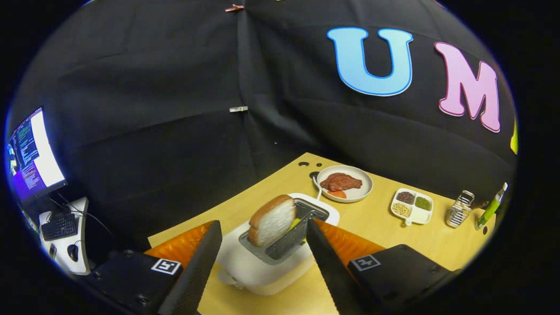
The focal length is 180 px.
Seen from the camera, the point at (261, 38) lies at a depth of 70.6cm.
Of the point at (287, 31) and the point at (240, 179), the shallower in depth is the point at (287, 31).
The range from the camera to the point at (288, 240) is 23.1cm.
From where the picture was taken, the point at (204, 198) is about 87.2cm away.
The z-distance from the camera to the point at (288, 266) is 18.5cm.
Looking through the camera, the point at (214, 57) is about 66.7cm away.
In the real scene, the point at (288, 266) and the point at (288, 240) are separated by 5.1cm, point to point.
